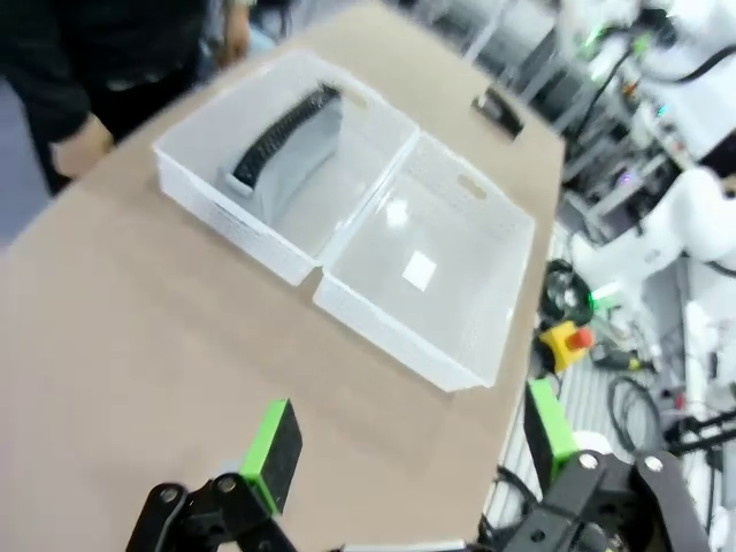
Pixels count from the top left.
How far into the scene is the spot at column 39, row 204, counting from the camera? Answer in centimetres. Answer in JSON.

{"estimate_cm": 115.4}

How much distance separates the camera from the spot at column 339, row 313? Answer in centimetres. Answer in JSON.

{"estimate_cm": 44.1}

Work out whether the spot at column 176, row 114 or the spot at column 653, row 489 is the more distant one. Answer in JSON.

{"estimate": "spot at column 176, row 114"}

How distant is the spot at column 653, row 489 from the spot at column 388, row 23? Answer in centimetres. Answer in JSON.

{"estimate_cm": 98.0}

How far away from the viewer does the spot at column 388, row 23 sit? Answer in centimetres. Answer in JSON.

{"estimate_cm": 81.9}

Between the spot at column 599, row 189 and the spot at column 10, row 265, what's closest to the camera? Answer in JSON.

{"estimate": "spot at column 10, row 265"}

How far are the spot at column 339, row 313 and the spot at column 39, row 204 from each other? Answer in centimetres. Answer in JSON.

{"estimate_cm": 139.8}

